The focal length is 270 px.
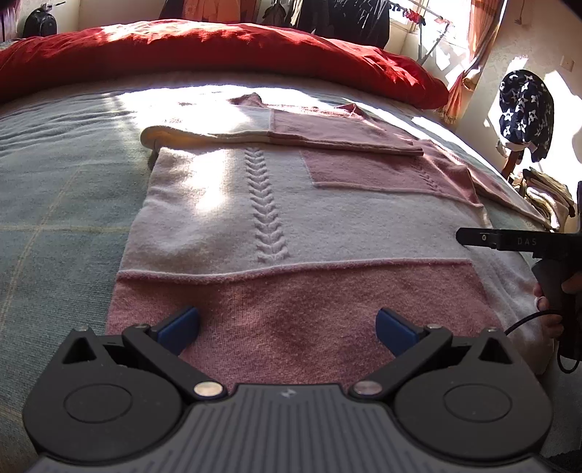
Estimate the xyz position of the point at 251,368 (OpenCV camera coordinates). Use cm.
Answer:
(-1.9, 6.2, 12.6)

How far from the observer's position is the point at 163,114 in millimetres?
297

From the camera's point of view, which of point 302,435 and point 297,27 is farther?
point 297,27

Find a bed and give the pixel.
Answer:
(54,203)

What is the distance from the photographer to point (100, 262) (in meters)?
0.149

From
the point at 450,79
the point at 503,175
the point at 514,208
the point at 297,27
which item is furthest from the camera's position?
the point at 450,79

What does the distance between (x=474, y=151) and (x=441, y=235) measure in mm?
634

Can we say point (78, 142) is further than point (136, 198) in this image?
Yes

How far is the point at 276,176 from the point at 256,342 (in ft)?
0.529

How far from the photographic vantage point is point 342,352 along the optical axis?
142mm

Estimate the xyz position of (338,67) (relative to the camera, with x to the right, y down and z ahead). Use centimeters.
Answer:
(15.0, -52.7, 66.7)

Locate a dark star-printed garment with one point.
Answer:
(525, 106)

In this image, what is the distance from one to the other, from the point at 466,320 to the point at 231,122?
325 mm

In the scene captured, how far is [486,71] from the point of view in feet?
4.035

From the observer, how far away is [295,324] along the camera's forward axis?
0.487 ft

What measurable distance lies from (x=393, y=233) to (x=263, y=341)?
0.148 metres

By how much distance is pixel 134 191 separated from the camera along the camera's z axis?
20.7 cm

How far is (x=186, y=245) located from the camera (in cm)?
16.7

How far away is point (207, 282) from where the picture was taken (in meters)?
0.153
